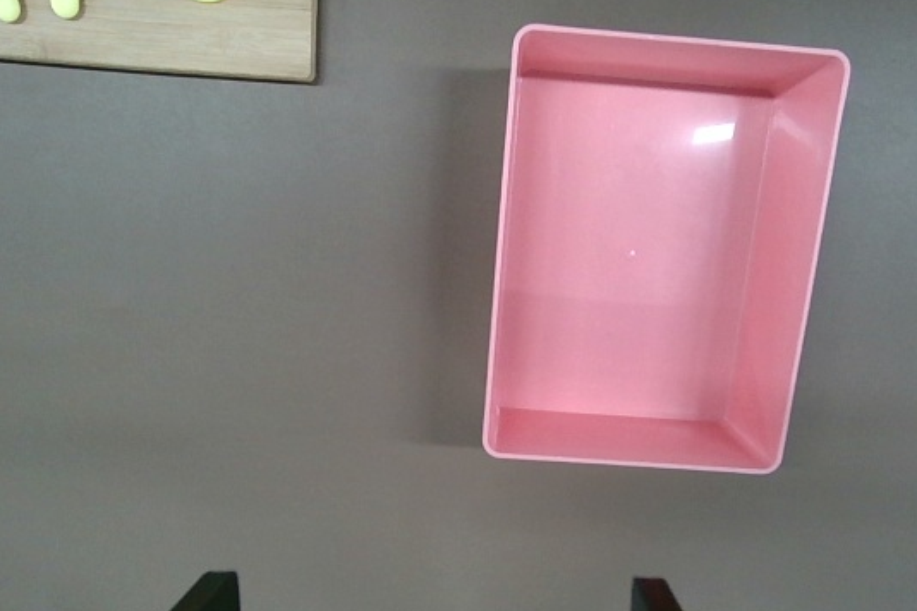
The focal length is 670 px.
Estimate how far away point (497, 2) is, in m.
0.53
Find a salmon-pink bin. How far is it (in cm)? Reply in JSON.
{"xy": [670, 160], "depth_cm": 56.6}
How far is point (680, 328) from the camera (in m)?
0.60
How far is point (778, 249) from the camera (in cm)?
53.5
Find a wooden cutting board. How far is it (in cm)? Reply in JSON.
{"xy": [134, 23], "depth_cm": 53.0}
